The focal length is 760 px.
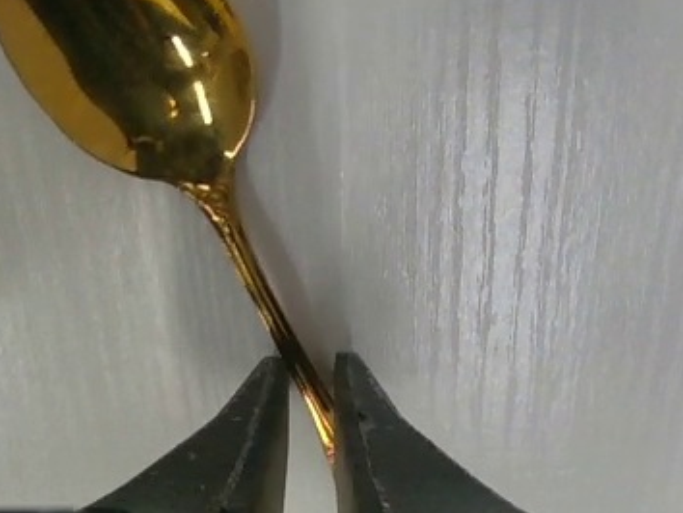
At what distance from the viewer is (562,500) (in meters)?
0.168

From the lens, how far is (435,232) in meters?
0.141

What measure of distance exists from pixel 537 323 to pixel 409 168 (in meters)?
0.041

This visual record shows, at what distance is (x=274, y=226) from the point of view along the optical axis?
0.454 ft

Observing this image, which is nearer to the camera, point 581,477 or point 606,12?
point 606,12

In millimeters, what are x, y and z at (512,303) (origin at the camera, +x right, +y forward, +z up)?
(33, 148, -9)

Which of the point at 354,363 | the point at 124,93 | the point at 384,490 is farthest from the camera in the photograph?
the point at 354,363

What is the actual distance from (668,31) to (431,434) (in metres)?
0.089

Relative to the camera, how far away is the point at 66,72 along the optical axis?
0.113m

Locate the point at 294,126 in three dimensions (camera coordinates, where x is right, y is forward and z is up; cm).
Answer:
(-0.8, 13.1, 2.3)

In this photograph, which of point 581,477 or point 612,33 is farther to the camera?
point 581,477

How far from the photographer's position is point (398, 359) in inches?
5.95

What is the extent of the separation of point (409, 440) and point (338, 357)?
1.65 inches

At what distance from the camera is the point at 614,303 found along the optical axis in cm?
14.9

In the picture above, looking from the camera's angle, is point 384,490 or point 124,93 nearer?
point 384,490

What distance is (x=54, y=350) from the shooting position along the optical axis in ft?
0.480

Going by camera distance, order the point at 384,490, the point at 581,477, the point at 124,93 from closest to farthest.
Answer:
the point at 384,490 → the point at 124,93 → the point at 581,477

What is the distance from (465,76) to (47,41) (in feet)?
0.222

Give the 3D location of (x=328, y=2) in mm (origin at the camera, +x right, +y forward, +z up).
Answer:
(-2, 124, 41)

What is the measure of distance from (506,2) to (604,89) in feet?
0.077

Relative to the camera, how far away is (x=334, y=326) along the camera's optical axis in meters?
0.147

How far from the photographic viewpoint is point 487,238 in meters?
0.142
